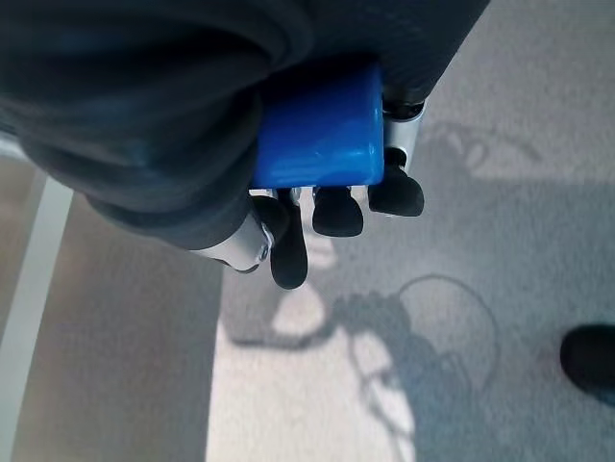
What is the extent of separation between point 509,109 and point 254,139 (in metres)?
0.447

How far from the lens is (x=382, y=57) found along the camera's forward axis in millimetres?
85

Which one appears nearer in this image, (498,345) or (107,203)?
(107,203)

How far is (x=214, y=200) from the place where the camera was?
0.075m

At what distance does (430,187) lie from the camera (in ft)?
1.330

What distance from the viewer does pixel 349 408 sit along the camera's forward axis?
37.9 cm

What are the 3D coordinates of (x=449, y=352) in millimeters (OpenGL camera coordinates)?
(180, -124, -354)

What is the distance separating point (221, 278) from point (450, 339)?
0.330 metres

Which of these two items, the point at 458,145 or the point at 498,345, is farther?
the point at 458,145

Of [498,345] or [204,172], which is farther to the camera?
[498,345]

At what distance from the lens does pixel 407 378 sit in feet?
1.192

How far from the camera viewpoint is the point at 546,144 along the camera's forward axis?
0.365 m

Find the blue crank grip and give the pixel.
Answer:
(319,135)

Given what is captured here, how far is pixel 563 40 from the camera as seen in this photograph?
1.240 ft

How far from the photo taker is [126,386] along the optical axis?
51.4 cm

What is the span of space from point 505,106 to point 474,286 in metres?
0.236

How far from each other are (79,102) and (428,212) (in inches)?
16.15

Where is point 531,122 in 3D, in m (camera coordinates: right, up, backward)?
(0.293, 0.151, -0.375)
